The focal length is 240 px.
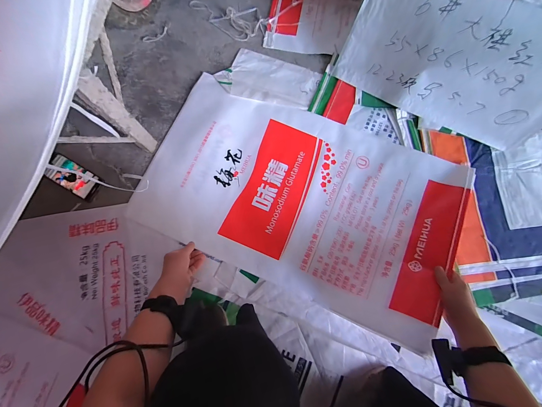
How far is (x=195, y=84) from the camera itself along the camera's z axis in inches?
29.83

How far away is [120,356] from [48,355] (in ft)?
1.458

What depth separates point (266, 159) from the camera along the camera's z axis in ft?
2.326

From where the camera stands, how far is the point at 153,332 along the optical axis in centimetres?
41.6

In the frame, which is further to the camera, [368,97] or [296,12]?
[296,12]

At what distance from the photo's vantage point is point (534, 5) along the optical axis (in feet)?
1.734

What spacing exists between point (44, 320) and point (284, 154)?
2.576 feet

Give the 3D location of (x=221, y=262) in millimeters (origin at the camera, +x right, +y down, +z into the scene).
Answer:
(-136, 162, 656)

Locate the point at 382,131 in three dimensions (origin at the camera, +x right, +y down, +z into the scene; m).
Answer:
(0.336, -0.217, 0.718)

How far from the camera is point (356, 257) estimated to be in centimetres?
66.0

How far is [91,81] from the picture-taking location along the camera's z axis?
45.3 cm

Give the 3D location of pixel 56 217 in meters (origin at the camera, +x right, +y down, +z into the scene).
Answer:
(-0.605, 0.040, 0.671)

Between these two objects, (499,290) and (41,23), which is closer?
(41,23)

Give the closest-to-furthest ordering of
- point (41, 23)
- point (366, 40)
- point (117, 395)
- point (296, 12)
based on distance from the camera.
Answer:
point (41, 23) → point (117, 395) → point (366, 40) → point (296, 12)

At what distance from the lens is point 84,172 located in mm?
679

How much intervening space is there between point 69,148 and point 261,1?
792 mm

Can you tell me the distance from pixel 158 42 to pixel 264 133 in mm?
491

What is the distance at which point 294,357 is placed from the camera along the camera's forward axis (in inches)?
24.34

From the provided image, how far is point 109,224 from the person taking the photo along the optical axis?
0.674 metres

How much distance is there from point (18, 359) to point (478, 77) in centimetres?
136.5

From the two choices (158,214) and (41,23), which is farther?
(158,214)

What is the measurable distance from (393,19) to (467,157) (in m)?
0.435

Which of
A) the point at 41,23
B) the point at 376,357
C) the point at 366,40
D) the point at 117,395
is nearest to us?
the point at 41,23
